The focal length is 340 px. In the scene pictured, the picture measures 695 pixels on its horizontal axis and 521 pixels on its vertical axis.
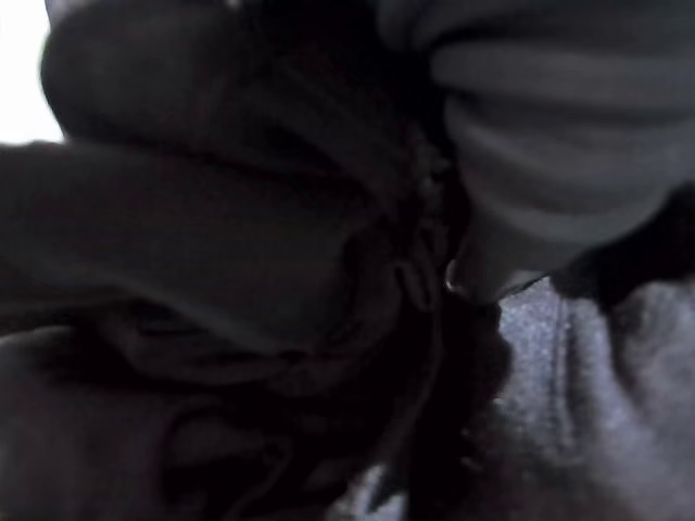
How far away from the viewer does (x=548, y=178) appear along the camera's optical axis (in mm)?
61

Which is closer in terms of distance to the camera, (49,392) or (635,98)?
(635,98)

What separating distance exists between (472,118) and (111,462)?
101 mm

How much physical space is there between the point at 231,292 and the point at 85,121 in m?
0.04

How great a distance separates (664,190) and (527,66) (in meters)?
0.04

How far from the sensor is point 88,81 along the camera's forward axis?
62mm

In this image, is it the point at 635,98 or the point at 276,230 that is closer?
the point at 635,98

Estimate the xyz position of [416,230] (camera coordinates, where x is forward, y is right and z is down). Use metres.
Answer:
(0.081, 0.015, -0.012)

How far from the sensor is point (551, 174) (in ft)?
0.20

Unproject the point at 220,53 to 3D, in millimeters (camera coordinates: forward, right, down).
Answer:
(62, -24, -41)

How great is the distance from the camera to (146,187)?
64 mm

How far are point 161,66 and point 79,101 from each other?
1.8 cm

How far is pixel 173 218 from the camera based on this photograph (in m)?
0.07

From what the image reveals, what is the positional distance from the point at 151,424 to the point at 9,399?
0.03 meters

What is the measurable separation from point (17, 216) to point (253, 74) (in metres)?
0.05

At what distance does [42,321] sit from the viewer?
0.258 ft

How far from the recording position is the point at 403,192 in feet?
0.26

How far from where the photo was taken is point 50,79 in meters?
0.06

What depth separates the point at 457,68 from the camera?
5.5cm

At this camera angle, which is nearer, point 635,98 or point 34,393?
point 635,98

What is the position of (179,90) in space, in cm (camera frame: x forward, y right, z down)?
(6.2, -3.2, -3.5)
